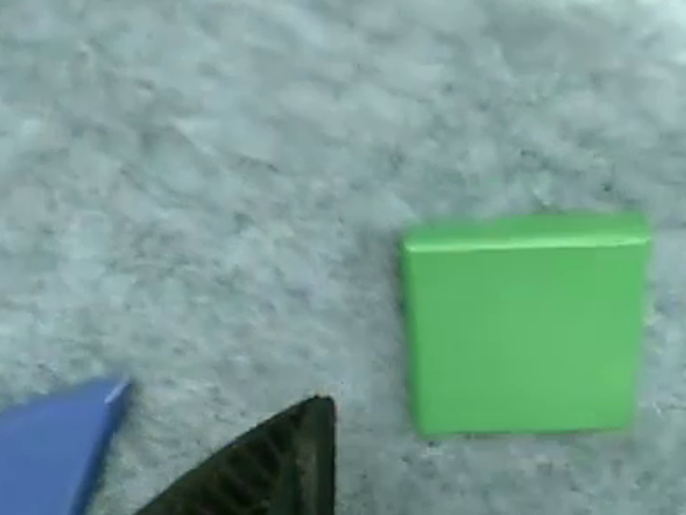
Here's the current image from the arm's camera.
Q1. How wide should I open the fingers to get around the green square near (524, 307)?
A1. 1.4 inches

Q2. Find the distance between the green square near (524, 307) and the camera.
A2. 4.6 inches

